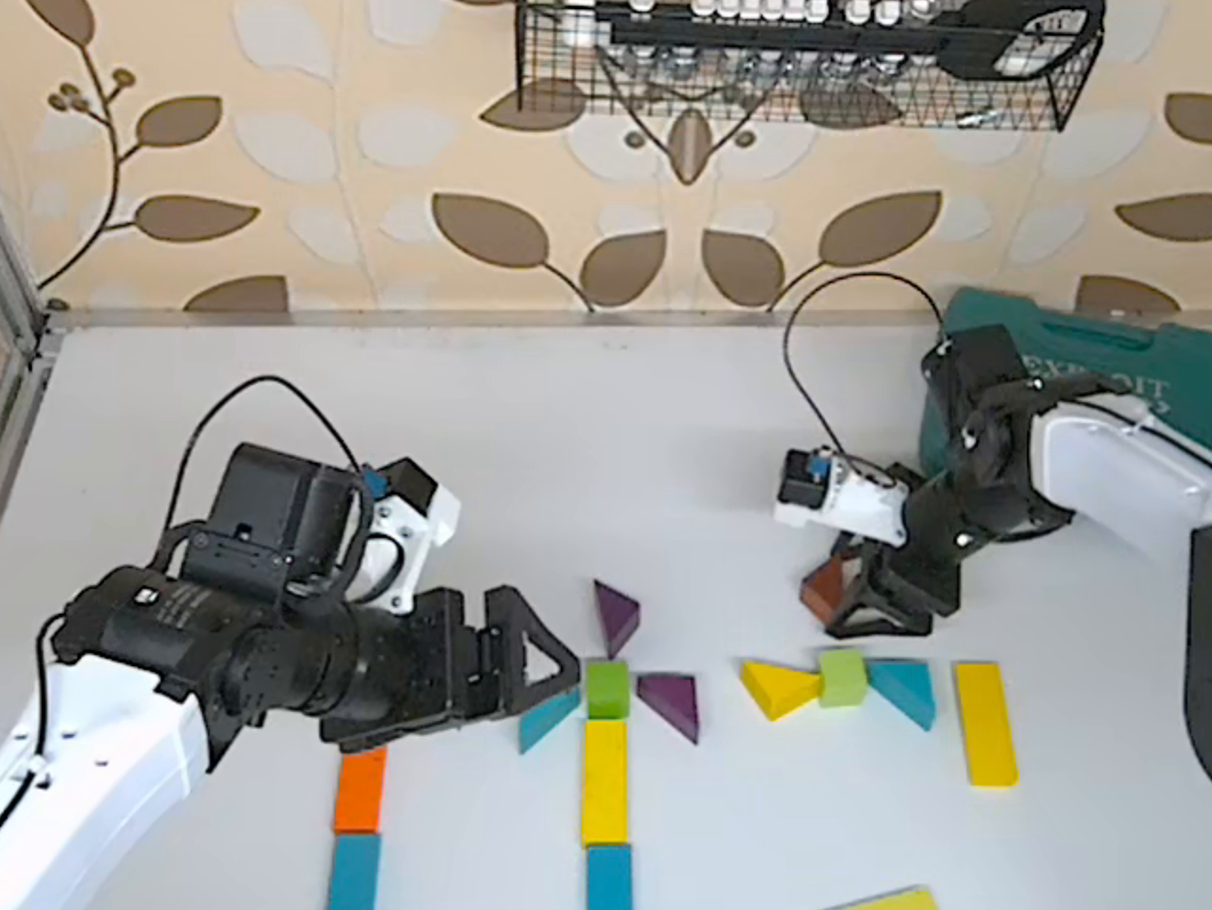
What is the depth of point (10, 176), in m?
1.16
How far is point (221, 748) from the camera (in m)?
0.58
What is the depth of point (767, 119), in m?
1.13
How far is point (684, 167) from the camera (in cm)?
114.1
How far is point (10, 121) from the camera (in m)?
1.11
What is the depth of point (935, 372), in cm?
93.0
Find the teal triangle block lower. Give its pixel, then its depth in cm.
(910, 686), 97.5 cm
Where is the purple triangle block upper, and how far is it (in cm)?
(671, 695), 98.1 cm
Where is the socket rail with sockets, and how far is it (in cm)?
(782, 31), 83.5 cm
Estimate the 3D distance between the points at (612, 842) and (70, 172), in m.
0.70
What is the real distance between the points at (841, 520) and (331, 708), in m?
0.41
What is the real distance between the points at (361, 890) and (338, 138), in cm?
57.9
